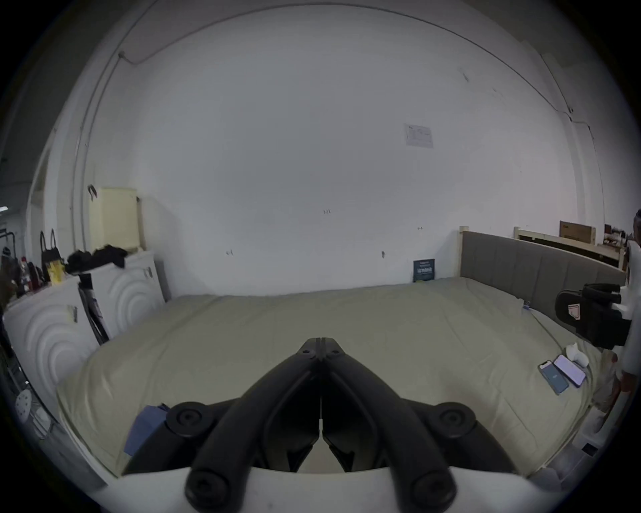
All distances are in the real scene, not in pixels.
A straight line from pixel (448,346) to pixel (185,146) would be 1845mm long.
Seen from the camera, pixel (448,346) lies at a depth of 496mm.
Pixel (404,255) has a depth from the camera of 1172mm.
